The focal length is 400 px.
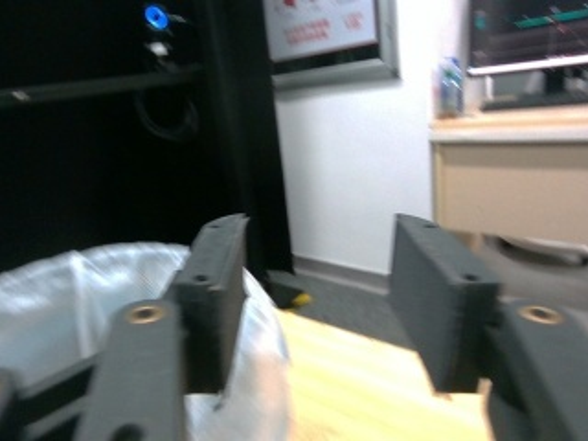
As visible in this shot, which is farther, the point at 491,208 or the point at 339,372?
the point at 491,208

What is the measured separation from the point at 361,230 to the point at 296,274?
0.455 meters

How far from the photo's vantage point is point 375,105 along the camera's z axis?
4.991ft

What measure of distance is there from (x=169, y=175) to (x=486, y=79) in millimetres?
1508

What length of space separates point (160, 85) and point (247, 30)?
1.218 ft

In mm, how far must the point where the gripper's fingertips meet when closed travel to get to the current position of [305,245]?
1934

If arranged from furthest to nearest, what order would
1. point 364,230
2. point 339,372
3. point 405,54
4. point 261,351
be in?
point 364,230 → point 405,54 → point 339,372 → point 261,351

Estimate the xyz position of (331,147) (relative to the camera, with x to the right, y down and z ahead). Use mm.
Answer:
(161, -311, 1713)

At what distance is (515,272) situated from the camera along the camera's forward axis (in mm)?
1794

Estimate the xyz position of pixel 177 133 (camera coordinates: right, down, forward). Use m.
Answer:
(-0.457, -0.342, 1.553)

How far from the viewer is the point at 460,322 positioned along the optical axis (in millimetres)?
78

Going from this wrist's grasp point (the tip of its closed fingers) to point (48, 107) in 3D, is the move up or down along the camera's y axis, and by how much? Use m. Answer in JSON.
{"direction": "up", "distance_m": 0.349}

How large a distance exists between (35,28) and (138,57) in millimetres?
321

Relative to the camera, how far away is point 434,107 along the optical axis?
142.2 centimetres

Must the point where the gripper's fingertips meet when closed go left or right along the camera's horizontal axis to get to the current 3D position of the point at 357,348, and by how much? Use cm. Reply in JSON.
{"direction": "right", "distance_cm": 8.7}

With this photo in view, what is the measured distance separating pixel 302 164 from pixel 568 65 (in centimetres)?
107.1

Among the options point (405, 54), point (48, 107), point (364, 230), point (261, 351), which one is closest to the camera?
point (261, 351)

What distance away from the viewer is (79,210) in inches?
51.99

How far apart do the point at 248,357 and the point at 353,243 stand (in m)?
1.698

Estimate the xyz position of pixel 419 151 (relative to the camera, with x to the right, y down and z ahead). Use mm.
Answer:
(466, -256, 1489)

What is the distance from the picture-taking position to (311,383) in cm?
53.6

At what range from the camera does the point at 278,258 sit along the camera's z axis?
1800mm

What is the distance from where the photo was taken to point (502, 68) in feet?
5.126

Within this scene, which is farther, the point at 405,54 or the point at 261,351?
the point at 405,54

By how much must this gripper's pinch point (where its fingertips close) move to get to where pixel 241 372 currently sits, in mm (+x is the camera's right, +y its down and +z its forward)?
(-30, 60, 63)

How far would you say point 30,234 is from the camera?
3.973 feet

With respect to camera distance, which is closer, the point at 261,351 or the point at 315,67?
the point at 261,351
